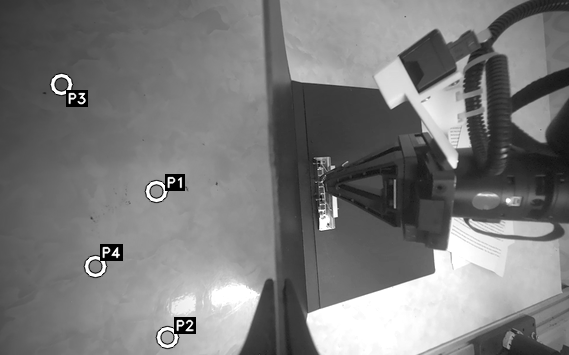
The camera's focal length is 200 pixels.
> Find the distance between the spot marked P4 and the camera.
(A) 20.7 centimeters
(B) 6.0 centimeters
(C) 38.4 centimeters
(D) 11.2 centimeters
(A)
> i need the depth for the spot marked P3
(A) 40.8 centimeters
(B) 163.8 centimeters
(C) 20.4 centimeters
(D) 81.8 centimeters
(C)
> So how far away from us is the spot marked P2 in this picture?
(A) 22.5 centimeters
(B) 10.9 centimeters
(A)
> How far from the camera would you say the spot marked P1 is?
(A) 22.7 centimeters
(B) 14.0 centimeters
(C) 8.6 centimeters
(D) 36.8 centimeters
(A)
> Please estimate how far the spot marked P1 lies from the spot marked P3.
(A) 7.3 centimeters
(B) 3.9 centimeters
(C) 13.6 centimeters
(C)
